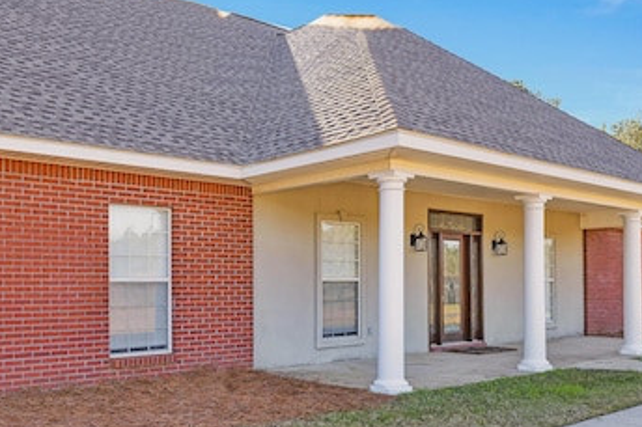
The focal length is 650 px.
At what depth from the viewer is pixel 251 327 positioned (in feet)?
31.5

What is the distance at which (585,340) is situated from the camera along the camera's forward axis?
15.2 m

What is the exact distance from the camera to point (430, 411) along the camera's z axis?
272 inches

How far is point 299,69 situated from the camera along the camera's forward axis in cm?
1140

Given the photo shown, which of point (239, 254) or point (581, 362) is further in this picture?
point (581, 362)

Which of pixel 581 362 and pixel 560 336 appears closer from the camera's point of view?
pixel 581 362

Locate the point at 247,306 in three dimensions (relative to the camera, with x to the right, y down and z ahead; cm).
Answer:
(-111, 140, 959)

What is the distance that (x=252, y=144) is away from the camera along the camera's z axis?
372 inches

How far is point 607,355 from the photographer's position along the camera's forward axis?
40.7 feet

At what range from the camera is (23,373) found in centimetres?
717

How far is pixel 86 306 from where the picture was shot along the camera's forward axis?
7.80m

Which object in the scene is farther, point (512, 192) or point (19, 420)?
point (512, 192)

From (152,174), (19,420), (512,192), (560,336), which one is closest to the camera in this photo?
(19,420)

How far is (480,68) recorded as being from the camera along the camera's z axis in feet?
45.1

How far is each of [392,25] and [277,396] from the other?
779 cm

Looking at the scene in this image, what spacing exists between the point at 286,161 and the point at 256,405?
3.19 meters

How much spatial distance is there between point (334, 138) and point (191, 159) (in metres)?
1.92

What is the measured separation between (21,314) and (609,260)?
14330 mm

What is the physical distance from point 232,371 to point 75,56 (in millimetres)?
5068

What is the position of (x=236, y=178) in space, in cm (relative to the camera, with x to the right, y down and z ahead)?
(-121, -49, 909)

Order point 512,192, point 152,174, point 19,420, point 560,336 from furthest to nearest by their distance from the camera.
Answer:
1. point 560,336
2. point 512,192
3. point 152,174
4. point 19,420

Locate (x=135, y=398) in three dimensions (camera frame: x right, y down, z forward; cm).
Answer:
(-211, 210, 709)

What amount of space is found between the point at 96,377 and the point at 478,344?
26.5 feet
